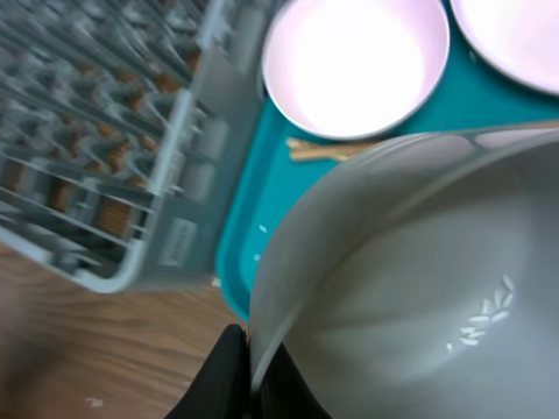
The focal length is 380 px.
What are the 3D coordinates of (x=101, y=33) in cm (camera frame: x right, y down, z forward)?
(-17.5, -17.4, 35.7)

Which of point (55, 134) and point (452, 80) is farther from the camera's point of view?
point (55, 134)

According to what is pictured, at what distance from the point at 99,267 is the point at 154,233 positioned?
5.7 cm

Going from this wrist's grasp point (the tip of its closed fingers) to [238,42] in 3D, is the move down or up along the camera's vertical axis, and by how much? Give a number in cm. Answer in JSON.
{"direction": "up", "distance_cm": 15.2}

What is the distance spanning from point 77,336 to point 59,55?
285mm

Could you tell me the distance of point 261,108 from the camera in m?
0.304

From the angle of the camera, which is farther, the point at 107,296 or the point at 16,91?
the point at 16,91

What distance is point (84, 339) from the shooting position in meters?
0.342

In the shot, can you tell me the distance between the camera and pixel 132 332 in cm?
32.8

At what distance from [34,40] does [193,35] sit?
19.5 cm

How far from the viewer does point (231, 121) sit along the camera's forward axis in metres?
0.271

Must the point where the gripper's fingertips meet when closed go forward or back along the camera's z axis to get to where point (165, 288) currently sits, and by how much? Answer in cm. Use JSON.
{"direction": "forward", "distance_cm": 16.9}

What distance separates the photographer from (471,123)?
0.271m

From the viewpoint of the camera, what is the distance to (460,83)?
0.276m

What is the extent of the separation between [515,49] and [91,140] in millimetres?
349

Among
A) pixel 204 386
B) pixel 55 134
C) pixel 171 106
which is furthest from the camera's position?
pixel 55 134

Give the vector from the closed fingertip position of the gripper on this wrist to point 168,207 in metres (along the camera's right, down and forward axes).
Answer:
(-0.060, -0.036, 0.133)

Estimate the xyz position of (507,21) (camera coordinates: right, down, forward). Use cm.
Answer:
(15.3, -12.7, 26.6)

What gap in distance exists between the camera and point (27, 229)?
0.272 metres

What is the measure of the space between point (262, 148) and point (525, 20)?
0.651 ft

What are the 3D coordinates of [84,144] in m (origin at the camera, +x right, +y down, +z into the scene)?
(-0.188, -0.062, 0.348)

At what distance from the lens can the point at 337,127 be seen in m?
0.286

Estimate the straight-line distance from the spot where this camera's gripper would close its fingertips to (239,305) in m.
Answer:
0.198

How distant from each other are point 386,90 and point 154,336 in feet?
0.905

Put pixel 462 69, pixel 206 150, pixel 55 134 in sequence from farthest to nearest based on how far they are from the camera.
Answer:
pixel 55 134 → pixel 462 69 → pixel 206 150

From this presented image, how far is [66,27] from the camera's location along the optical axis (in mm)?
370
